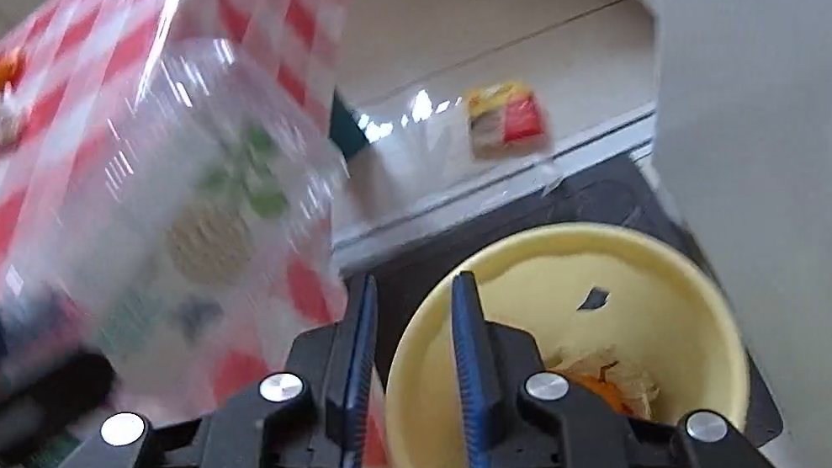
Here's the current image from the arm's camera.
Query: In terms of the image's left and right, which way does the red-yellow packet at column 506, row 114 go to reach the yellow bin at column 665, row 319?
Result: right
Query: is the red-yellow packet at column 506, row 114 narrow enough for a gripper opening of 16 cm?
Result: yes
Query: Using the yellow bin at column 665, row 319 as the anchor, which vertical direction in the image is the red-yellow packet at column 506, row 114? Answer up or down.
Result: up
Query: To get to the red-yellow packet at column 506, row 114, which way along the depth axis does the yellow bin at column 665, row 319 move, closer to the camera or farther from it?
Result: farther
